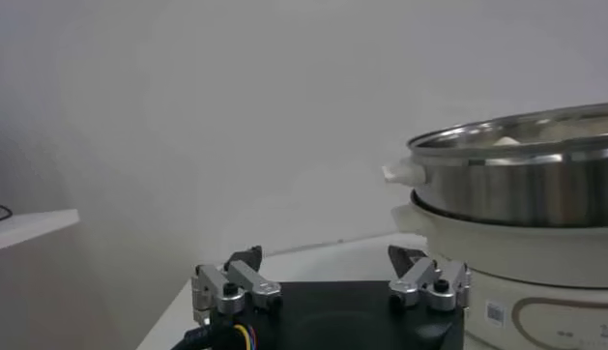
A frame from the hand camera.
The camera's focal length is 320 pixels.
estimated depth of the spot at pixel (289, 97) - 0.653 meters
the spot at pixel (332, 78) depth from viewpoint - 0.644 meters
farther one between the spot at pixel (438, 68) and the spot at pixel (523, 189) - the spot at pixel (438, 68)
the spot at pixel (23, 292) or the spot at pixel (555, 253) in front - the spot at pixel (555, 253)
